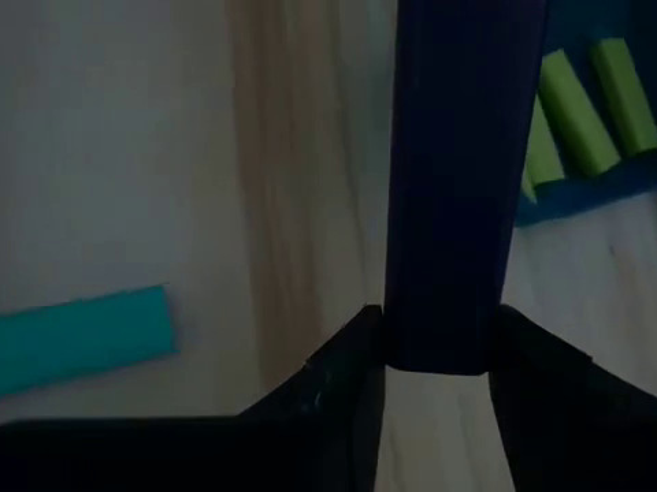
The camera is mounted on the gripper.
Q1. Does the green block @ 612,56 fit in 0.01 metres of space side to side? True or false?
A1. False.

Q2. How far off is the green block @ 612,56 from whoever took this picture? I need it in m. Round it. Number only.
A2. 0.28

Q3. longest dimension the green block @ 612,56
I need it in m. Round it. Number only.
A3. 0.07

